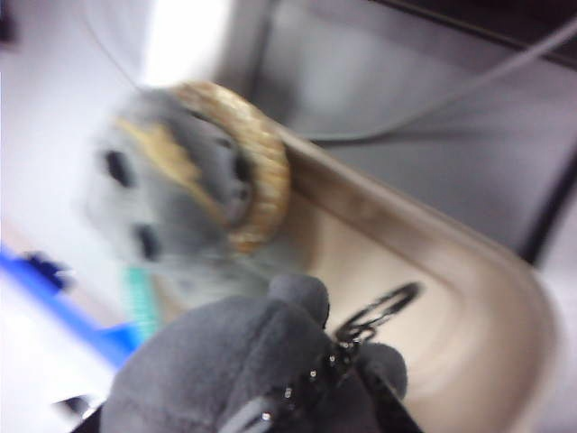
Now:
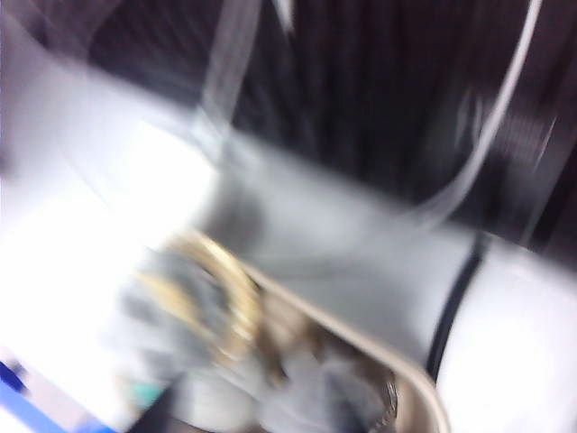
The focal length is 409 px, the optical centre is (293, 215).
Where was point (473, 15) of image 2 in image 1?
out of view
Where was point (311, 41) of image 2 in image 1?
out of view
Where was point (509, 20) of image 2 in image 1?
out of view
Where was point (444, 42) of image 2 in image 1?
out of view
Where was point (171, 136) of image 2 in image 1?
out of view
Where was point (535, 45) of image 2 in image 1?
out of view
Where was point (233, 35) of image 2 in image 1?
out of view
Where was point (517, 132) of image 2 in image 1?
out of view
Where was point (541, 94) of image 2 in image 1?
out of view
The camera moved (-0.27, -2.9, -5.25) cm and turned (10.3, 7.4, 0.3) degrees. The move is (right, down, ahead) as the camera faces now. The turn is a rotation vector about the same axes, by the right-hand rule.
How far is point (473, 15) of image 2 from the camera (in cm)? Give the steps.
In image 1: out of view, so can't triangulate
Estimated depth ≈ 19.2 cm
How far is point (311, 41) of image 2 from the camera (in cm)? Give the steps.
In image 1: out of view, so can't triangulate
Estimated depth ≈ 21.8 cm
